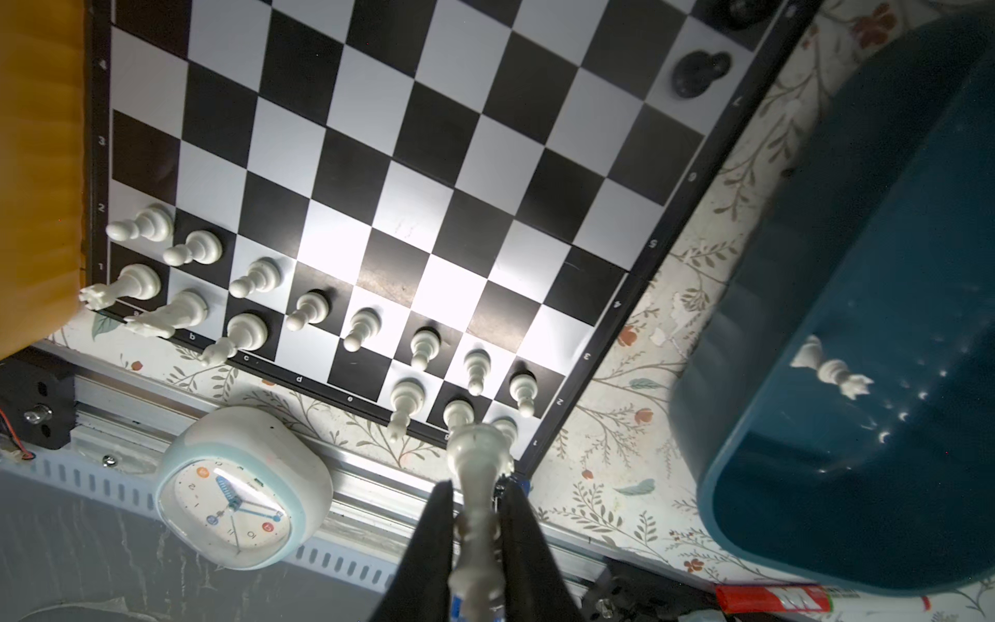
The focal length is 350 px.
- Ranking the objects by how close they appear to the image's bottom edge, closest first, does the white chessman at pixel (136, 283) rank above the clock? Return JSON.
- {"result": "no"}
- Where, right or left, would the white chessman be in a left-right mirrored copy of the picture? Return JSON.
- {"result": "right"}
